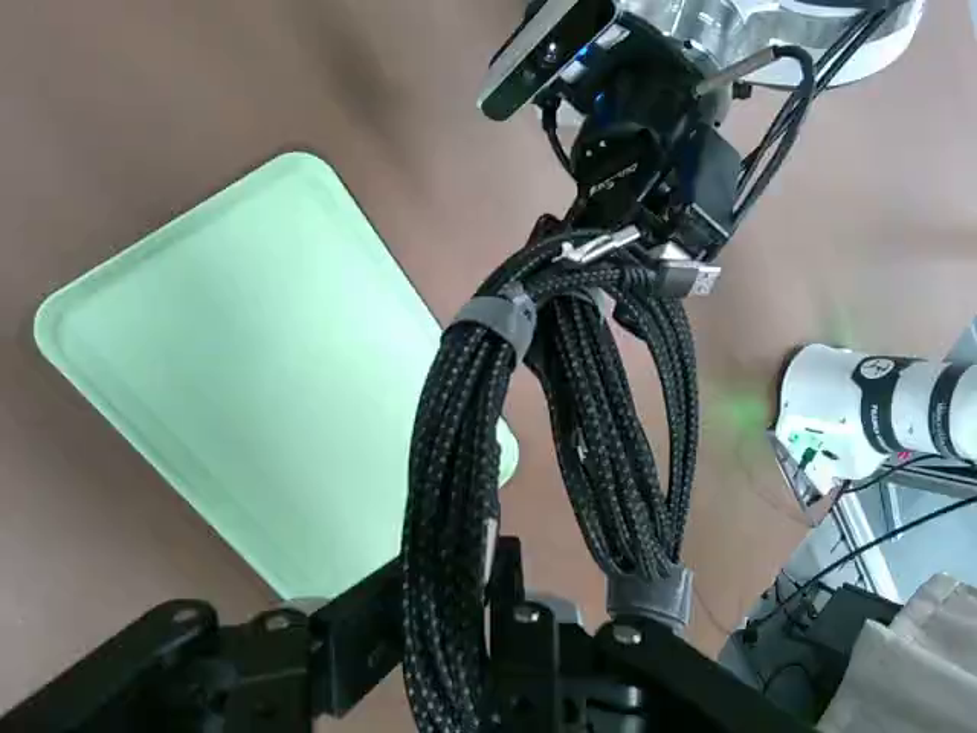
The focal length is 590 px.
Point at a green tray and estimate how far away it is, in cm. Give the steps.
Position in the image: (255, 344)
Opposite edges: (158, 469), (417, 293)
Size in the image = √((417 − 158)² + (469 − 293)²) = 313 px
Physical size ≈ 27.2 cm
Depth = focal length × physical size / size in the image = 590 × 27.2 / 313 = 51.3 cm
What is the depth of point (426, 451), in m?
0.14
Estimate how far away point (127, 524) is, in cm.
48.1
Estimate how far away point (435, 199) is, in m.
0.58
